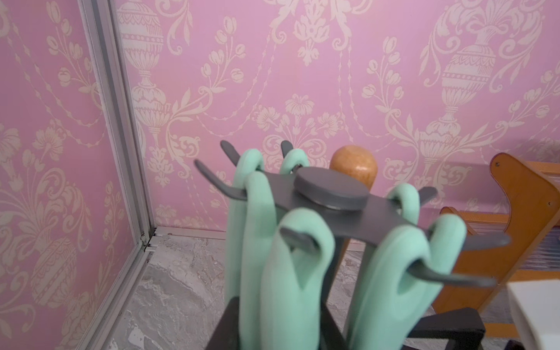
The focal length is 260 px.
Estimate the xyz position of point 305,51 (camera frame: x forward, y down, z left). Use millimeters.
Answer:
(424, -193, -42)

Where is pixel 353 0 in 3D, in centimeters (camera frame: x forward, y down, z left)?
(38.4, -25.0, -11.3)

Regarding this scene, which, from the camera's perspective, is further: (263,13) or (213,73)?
(213,73)

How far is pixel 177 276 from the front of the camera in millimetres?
517

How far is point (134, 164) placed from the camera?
51.5 centimetres

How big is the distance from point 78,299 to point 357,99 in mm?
572

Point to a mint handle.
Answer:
(293, 274)

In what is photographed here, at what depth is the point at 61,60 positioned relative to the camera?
341mm

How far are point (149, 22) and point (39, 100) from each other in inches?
7.48

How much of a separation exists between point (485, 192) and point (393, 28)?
0.400 metres

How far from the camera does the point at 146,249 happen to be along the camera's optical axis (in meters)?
0.573

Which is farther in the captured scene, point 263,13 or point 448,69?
point 448,69

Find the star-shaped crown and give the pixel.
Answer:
(330, 197)

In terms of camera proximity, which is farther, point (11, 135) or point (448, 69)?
point (448, 69)

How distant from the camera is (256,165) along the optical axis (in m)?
0.103

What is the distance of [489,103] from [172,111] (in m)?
0.580

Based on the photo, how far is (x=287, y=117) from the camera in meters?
0.485

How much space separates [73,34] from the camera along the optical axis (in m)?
0.354

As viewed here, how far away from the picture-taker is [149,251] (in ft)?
1.838
